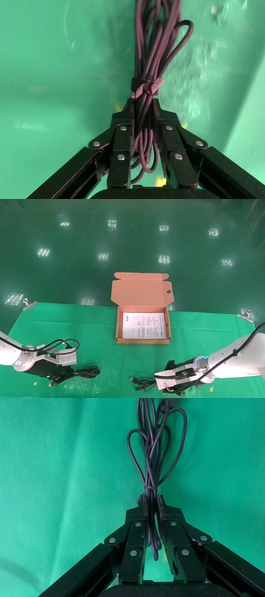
Which has more distance from the camera: pixel x=88, y=480 or pixel x=115, y=532? Reply in plain English.
Answer:
Pixel x=88, y=480 is deeper.
Checking: how far is pixel x=115, y=532 from pixel x=165, y=585? A rough figure will do. Reply in plain English.
Answer:
Just about 49 millimetres.
hey which is further back, pixel x=106, y=485 or pixel x=165, y=585
Reply in plain English.
Answer:
pixel x=106, y=485
From where this photo was taken, how far away is pixel x=211, y=471? A rough figure will do. Reply in plain English.
Answer:
Pixel x=211, y=471 sits about 186 millimetres away.
Could you work out the distance between pixel x=244, y=497 and pixel x=88, y=480? A rough figure will do. Reply in plain English.
Answer:
I'd say 170 millimetres.
Tell me how far into the scene pixel x=244, y=497 sits, measured from the camera. A rough figure will do. Reply in plain English.
Answer:
Maybe 198 millimetres.
Please estimate how far pixel x=196, y=473 lies from pixel x=211, y=471. A rough figure will do. Reply in plain English.
Answer:
17 millimetres
